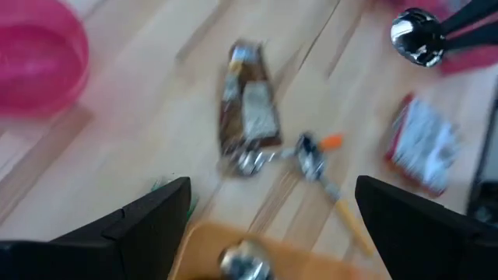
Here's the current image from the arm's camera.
What's the camera's distance to the brown wrapper at pixel (247,110) in metres? Roughly is fine. Digits only.

0.29

